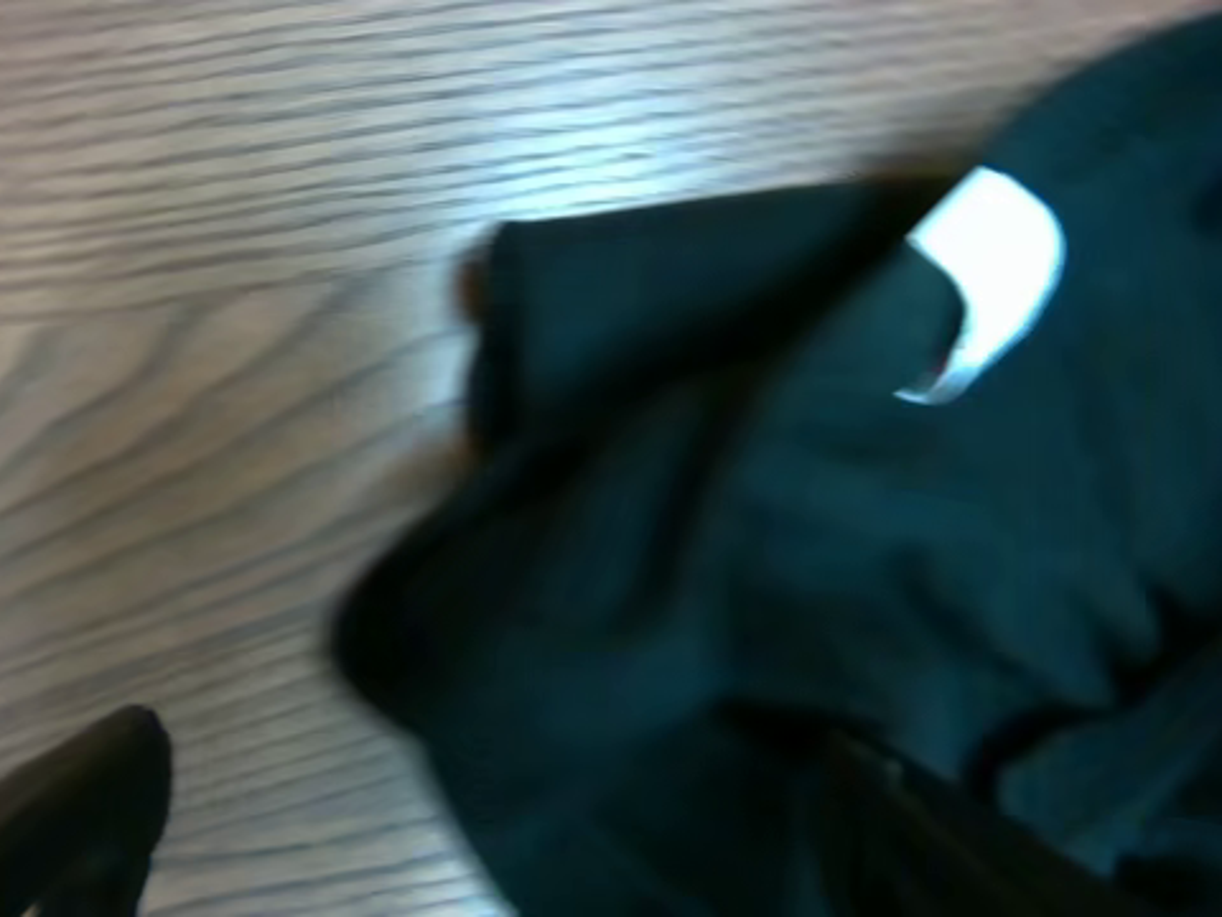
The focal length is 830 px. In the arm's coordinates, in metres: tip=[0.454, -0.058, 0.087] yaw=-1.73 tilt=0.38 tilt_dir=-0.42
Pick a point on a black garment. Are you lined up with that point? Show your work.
Black garment: at (752, 561)
Going straight down, the gripper lands at: (451, 579)
Gap right in the image ≈ 0.066 m
Gap up in the image ≈ 0.005 m
Image right, in the arm's axes = (cos(yaw), sin(yaw)) = (cos(-1.73), sin(-1.73)) = (-0.159, -0.987)
Image up, in the arm's axes = (-sin(yaw), cos(yaw)) = (0.987, -0.159)
Move = gap right × image right + gap up × image up = 0.066 × (-0.159, -0.987) + 0.005 × (0.987, -0.159) = (-0.006, -0.066) m
New position = tip + move = (0.454, -0.058) + (-0.006, -0.066) = (0.448, -0.124) m
Distance to move = √((-0.006)² + (-0.066)²) = 0.066 m
Lined up (within 0.02 m)? 0.066 ≥ 0.02, so no
